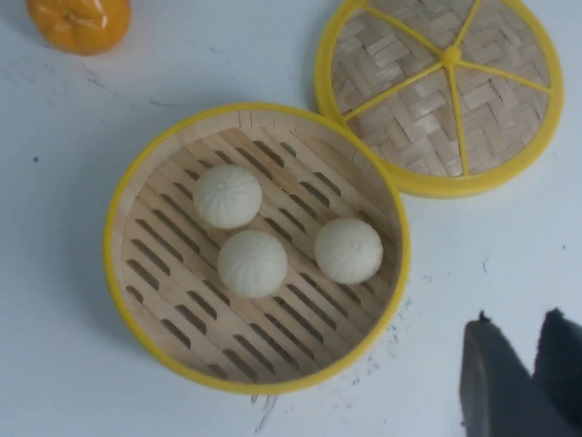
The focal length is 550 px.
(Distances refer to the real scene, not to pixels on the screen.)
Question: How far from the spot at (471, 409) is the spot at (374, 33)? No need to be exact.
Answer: 45 cm

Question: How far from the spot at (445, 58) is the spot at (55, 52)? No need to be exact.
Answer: 36 cm

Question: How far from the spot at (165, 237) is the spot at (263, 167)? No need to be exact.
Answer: 10 cm

